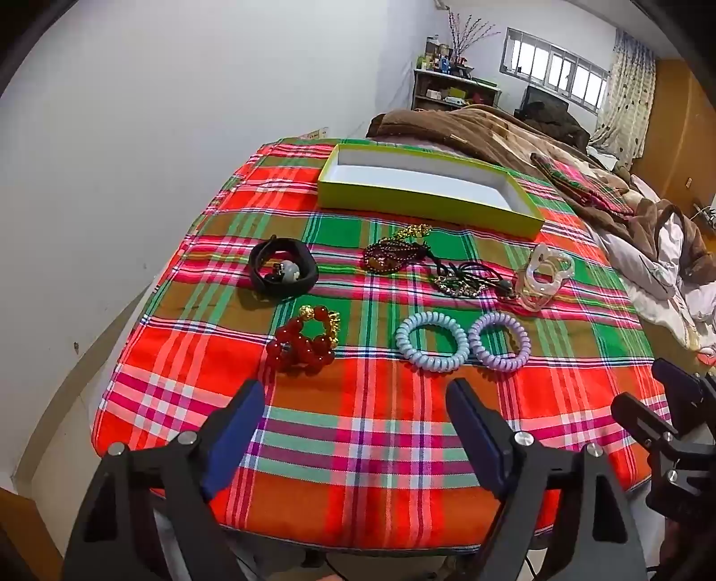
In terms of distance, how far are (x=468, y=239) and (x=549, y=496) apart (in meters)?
0.256

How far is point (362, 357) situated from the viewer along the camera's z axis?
0.595 ft

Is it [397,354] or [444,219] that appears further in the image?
[444,219]

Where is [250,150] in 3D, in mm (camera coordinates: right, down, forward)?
(-406, -622, 904)

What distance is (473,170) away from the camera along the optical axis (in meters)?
0.366

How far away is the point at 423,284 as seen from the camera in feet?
0.752

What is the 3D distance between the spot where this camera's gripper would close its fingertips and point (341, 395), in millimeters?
40

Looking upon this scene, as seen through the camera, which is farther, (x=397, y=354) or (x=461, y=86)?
(x=461, y=86)

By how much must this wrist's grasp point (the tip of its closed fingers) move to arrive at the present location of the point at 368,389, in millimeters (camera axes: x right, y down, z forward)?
(9, 17, 37)

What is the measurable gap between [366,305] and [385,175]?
24.5 centimetres

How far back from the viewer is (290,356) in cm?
17.0

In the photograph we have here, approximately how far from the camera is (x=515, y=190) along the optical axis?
33.3 cm

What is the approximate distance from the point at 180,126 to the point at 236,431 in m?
0.932

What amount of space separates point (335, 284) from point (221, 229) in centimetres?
15.0

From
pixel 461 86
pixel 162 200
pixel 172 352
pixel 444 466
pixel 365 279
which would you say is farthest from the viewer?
pixel 461 86

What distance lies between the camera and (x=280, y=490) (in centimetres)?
12.4

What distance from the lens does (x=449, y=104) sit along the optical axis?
1.740m

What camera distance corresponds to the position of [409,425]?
153 millimetres

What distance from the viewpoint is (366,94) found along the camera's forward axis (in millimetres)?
1321

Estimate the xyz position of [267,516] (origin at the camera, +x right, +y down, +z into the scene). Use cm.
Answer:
(-4.7, 11.4, 11.3)

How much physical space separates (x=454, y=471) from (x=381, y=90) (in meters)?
2.029

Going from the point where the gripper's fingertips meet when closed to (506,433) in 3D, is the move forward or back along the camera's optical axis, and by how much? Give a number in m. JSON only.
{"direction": "back", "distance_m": 0.059}

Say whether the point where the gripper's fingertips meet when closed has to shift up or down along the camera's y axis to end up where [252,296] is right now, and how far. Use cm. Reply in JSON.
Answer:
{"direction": "up", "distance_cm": 4.4}

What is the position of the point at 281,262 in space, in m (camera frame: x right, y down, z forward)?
(-0.060, -0.037, 0.221)

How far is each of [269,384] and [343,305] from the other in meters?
0.082

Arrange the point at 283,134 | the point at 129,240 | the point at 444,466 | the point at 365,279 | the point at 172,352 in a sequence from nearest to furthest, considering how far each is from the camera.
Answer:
the point at 444,466 → the point at 172,352 → the point at 365,279 → the point at 129,240 → the point at 283,134

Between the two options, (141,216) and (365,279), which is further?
(141,216)
